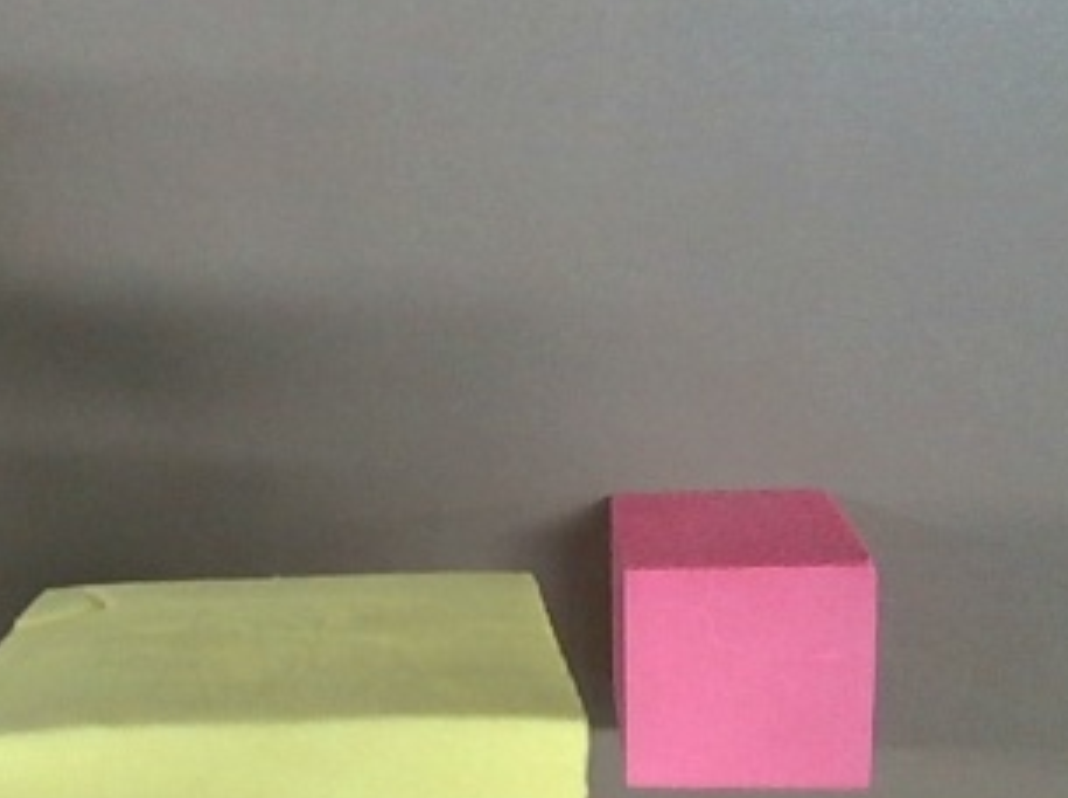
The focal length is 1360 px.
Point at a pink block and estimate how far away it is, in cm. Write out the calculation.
Pixel: (740, 586)
Opposite edges: (742, 495), (742, 785)
Size in pixels = 785 - 495 = 290 px
True size: about 7.6 cm
Distance = focal length * true size / size in pixels = 1360 * 7.6 / 290 = 35.6 cm
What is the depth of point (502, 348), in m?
0.382
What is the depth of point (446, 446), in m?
0.390
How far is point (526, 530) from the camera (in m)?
0.392
